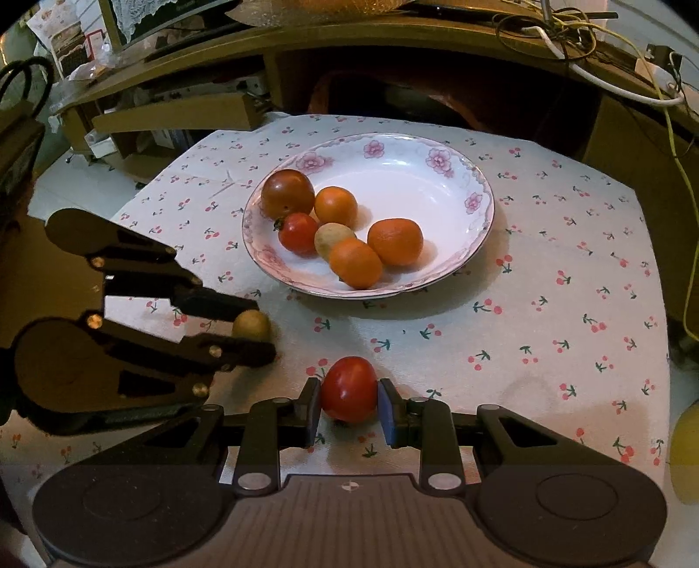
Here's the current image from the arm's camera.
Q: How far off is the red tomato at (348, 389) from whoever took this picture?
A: Estimated at 13.8 cm.
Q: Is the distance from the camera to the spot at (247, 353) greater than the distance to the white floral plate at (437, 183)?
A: no
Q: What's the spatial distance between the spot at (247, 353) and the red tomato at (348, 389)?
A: About 6.7 cm.
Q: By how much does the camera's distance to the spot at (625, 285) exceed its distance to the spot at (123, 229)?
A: About 3.2 cm.
